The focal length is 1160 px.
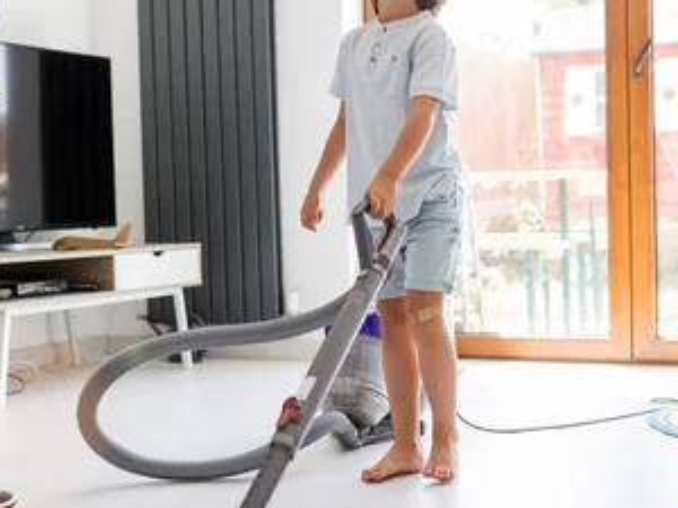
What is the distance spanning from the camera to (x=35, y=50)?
12.1 feet

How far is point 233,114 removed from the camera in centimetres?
417

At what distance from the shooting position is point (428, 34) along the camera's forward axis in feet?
7.08

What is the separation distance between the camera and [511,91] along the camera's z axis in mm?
4016

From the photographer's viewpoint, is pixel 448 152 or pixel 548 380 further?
pixel 548 380

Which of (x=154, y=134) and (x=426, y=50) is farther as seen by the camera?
(x=154, y=134)

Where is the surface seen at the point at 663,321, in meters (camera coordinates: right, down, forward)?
(1.05, 0.22, 3.81)

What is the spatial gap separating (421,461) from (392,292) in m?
0.33

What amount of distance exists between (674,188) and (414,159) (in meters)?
1.99

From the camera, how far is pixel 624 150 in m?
3.82

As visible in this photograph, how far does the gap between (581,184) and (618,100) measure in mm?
300

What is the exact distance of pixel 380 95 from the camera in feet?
7.23

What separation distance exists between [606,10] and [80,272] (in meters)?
1.89

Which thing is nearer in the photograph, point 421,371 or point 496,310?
point 421,371

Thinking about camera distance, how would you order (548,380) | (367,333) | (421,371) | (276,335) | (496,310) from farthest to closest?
1. (496,310)
2. (548,380)
3. (367,333)
4. (421,371)
5. (276,335)

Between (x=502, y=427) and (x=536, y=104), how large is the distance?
1.63 m

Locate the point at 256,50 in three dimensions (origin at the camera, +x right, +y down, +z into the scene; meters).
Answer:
(-0.29, -0.72, 4.13)

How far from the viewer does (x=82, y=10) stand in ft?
14.2

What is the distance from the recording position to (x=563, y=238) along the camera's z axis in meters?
3.95

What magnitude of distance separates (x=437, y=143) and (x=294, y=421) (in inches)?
33.3

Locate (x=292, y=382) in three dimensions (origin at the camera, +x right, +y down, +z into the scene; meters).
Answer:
(-0.14, 0.39, 3.50)

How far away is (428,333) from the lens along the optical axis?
2.18m

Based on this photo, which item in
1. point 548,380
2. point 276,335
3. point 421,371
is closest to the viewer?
point 276,335
